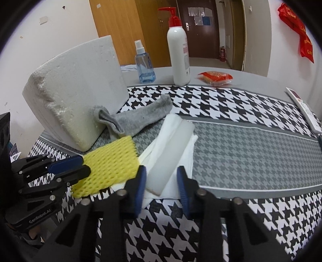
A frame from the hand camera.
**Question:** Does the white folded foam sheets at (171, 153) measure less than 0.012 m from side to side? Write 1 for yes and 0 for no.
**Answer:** 0

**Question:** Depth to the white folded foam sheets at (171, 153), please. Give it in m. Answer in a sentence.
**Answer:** Seen from the camera, the white folded foam sheets at (171, 153) lies at a depth of 0.145 m.

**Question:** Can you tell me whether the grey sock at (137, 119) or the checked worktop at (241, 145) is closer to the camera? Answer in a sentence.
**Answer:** Comparing how far the grey sock at (137, 119) and the checked worktop at (241, 145) are from the camera, the nearer is the checked worktop.

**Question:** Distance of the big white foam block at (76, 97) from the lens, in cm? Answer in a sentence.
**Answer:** In camera coordinates, the big white foam block at (76, 97) has a depth of 14.5 cm.

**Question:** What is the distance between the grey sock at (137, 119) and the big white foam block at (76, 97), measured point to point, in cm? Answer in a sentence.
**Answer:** The distance of the grey sock at (137, 119) from the big white foam block at (76, 97) is about 10.4 cm.

